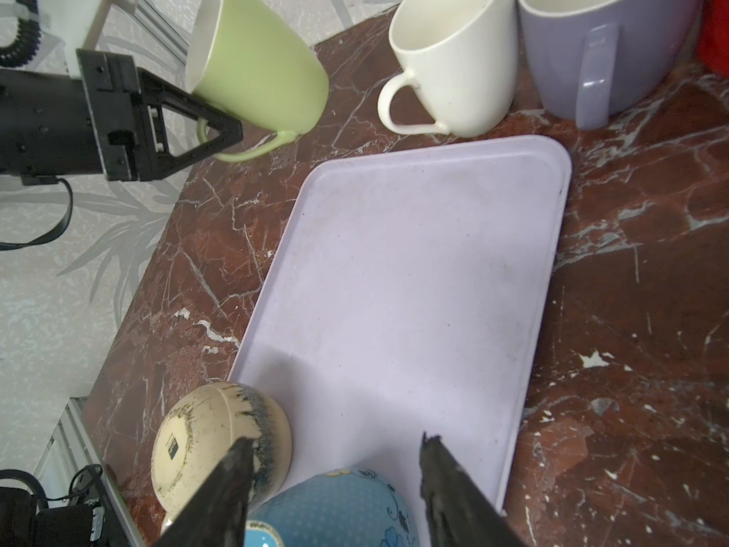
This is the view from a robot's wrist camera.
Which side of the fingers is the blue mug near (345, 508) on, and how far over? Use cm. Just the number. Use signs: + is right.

+0.9

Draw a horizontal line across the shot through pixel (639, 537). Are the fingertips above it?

yes

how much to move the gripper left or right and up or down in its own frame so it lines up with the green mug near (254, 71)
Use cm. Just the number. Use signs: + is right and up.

-5.4, +11.1

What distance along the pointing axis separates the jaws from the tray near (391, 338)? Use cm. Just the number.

14.5

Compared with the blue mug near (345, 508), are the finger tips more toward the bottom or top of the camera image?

top

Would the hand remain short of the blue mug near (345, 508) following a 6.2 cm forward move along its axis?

no

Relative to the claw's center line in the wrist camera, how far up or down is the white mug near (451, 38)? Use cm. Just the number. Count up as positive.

+12.5

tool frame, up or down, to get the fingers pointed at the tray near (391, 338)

down

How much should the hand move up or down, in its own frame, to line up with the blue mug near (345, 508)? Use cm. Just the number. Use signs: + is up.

-9.9

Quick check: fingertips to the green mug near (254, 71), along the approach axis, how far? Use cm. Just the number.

20.3

